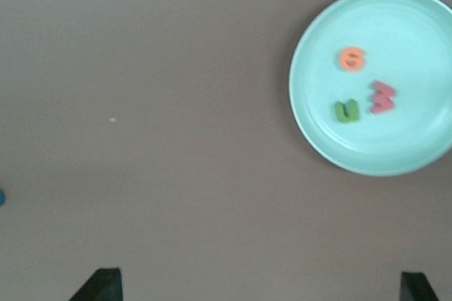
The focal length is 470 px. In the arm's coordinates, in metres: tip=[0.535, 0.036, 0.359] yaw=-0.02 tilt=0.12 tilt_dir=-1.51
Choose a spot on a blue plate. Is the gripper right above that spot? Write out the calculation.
Blue plate: at (384, 83)
Spot straight below the gripper: (279, 89)
Error right in the picture ≈ 0.112 m
Error up in the picture ≈ 0.006 m
Picture right, in the arm's axes = (cos(yaw), sin(yaw)) = (cos(-0.02), sin(-0.02)) = (1.000, -0.020)
Picture up, in the arm's axes = (-sin(yaw), cos(yaw)) = (0.020, 1.000)
Move = error right × picture right + error up × picture up = 0.112 × (1.000, -0.020) + 0.006 × (0.020, 1.000) = (0.112, 0.004) m
Target = tip + move = (0.535, 0.036) + (0.112, 0.004) = (0.647, 0.040) m
Length of the move = √(0.112² + 0.004²) = 0.112 m
Lined up (within 0.02 m)? 0.112 ≥ 0.02, so no
